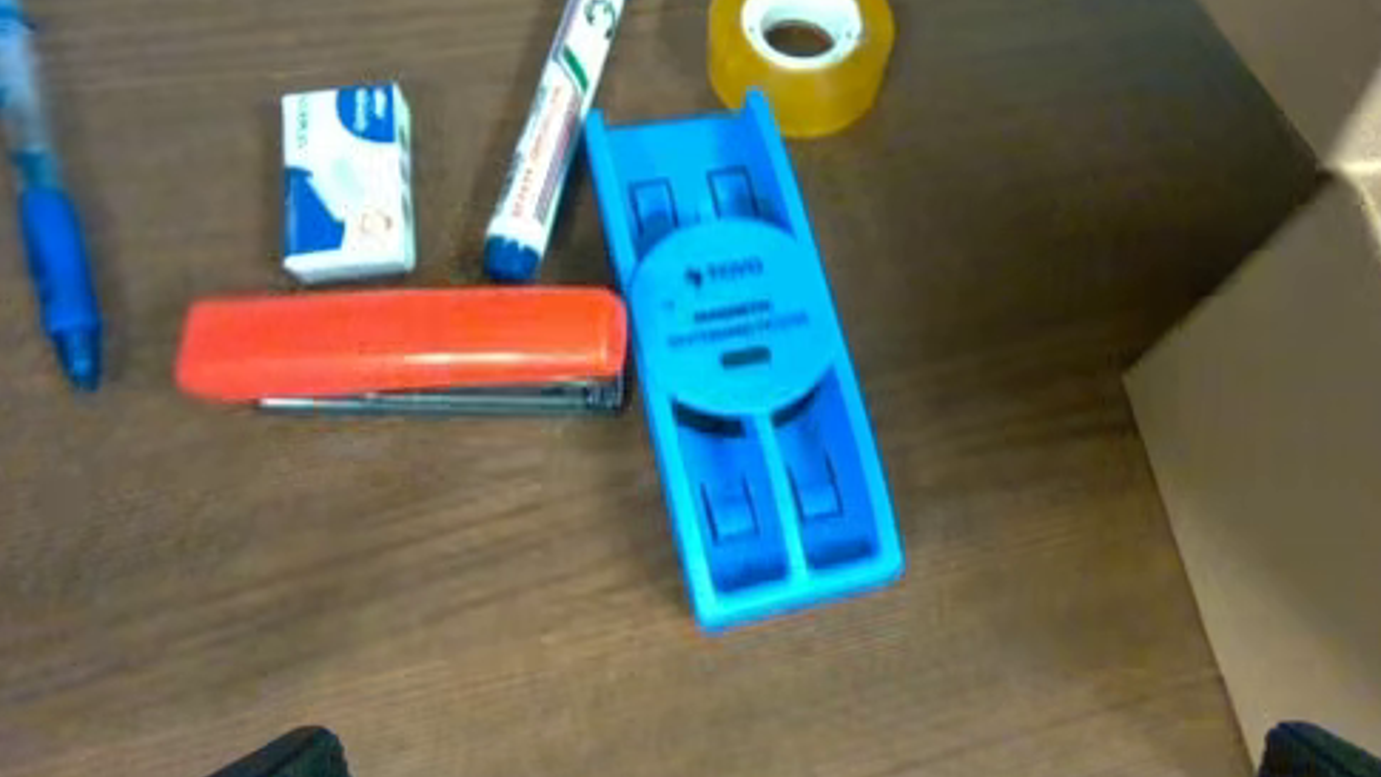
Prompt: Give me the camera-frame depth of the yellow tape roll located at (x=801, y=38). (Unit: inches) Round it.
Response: Around 12 in.

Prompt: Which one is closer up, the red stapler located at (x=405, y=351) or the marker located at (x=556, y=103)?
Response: The red stapler is closer.

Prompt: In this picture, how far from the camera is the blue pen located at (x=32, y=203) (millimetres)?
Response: It's 236 mm away.

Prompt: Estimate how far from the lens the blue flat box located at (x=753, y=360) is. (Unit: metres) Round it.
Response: Estimated at 0.23 m.

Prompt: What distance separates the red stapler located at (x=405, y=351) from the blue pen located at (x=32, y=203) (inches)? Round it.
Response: 5 in or so.

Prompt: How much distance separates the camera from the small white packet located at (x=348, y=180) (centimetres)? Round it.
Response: Looks like 24 cm.

